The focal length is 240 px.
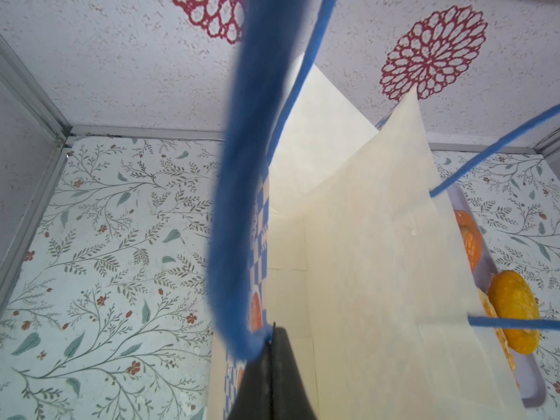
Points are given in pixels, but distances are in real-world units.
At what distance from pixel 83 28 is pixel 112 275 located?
36.6 centimetres

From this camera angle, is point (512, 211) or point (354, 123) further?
point (512, 211)

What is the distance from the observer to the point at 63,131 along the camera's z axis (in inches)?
19.17

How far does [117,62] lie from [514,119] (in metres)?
0.87

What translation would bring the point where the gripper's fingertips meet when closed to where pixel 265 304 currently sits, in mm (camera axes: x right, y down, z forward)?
(-3, -12, 7)

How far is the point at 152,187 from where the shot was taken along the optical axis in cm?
44.3

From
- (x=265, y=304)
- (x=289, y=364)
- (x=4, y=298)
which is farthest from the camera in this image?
(x=4, y=298)

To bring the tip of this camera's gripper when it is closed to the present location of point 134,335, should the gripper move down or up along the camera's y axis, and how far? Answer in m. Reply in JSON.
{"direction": "down", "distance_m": 0.121}

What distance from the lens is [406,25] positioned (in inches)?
15.54

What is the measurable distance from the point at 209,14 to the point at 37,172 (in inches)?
17.73

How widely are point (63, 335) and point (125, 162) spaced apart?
0.29 meters

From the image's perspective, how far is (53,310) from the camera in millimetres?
337

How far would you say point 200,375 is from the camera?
1.078 ft

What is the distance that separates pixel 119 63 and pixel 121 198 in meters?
0.22

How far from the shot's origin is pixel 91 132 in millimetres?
497

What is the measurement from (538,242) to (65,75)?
0.97 m

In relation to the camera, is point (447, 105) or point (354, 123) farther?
point (447, 105)

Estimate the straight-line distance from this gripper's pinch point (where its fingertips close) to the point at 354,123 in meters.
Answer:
0.17

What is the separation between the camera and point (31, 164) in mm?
447

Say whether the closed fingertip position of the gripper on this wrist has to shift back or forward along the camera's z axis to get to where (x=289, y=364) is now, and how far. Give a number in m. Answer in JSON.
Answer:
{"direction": "back", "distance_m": 0.022}

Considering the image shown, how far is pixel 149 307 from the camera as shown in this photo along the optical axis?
0.36 metres

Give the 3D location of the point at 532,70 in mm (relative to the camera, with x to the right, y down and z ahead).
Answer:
(496, -257, 478)

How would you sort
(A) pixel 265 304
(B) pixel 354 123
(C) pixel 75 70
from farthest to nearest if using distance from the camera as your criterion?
(C) pixel 75 70 > (B) pixel 354 123 > (A) pixel 265 304

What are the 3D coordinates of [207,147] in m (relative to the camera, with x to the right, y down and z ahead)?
(-0.156, -0.126, 0.501)

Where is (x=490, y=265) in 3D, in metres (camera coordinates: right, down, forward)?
(0.402, 0.100, 0.464)

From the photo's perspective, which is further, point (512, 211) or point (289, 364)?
point (512, 211)

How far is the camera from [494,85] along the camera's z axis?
1.652 feet
